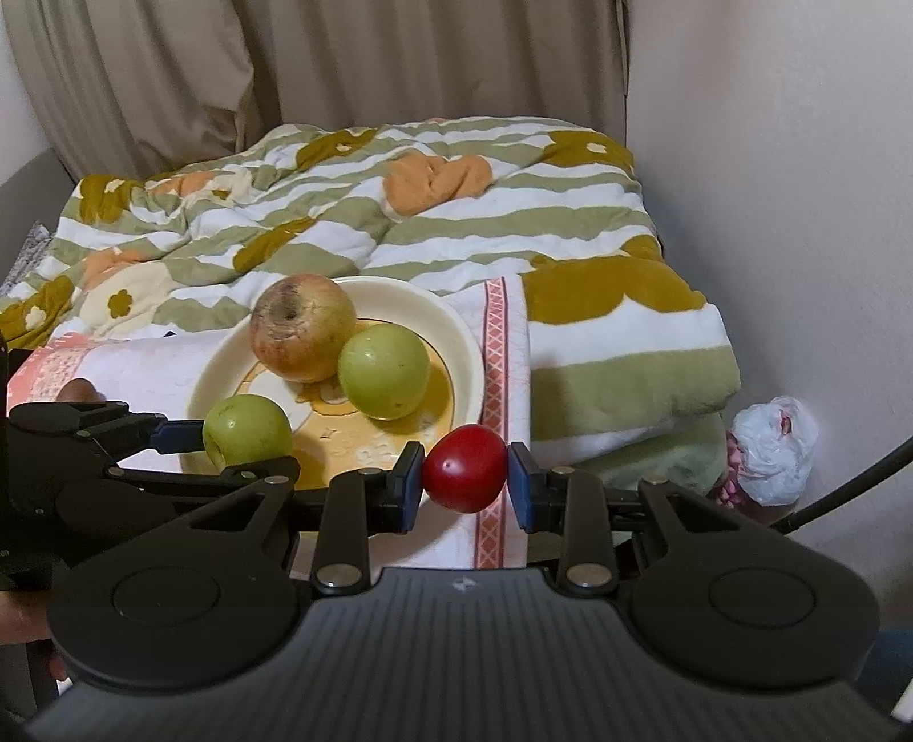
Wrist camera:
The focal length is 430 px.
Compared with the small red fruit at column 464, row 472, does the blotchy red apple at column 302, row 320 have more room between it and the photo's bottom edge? yes
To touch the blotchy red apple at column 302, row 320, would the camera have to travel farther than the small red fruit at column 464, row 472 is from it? yes
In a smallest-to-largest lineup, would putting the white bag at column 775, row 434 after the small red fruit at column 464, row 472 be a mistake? no
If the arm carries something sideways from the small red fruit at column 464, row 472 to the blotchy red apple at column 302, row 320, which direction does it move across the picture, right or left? left
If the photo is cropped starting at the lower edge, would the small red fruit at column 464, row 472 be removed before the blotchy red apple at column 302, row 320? yes
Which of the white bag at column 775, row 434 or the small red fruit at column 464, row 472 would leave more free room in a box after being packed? the small red fruit
